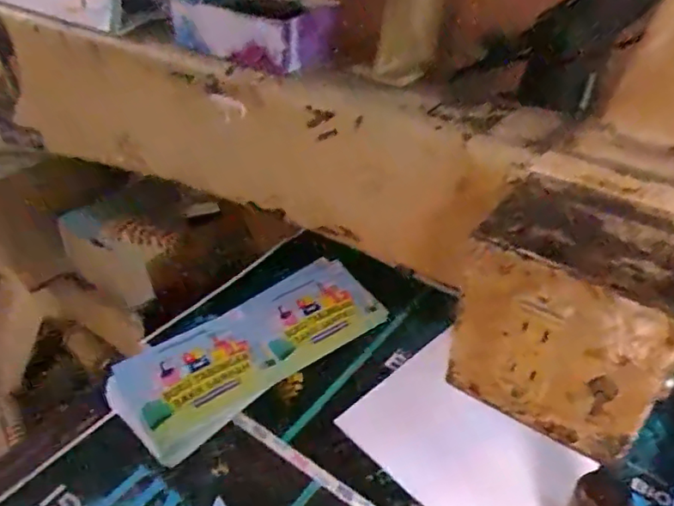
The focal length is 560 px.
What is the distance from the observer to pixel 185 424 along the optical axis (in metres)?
0.573

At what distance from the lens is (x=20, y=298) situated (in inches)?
51.52

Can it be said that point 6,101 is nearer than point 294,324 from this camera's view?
No

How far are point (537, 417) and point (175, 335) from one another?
415mm

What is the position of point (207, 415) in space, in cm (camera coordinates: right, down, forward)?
(-13.5, 16.9, 58.2)

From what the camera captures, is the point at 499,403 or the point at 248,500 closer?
the point at 499,403

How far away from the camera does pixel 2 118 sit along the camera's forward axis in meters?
0.855

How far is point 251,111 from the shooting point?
0.545 m

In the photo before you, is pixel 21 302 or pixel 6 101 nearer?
pixel 6 101

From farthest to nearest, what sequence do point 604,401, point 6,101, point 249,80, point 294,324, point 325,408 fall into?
point 6,101, point 294,324, point 325,408, point 249,80, point 604,401

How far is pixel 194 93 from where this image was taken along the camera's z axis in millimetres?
567

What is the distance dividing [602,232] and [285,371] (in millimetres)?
404

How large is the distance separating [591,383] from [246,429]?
36.1 cm

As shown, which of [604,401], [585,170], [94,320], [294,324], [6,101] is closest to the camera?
[604,401]

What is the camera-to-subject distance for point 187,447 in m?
0.557

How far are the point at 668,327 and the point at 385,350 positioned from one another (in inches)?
15.46

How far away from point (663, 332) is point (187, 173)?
1.813 feet

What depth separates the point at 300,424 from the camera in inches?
22.82

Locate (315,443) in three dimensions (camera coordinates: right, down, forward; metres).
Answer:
(-0.022, 0.192, 0.566)

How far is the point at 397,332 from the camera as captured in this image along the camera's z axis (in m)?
0.670

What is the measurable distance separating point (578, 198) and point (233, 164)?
399 mm

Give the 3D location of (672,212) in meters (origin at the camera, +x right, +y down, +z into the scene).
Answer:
(0.206, -0.025, 0.345)

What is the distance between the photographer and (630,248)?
1.037ft
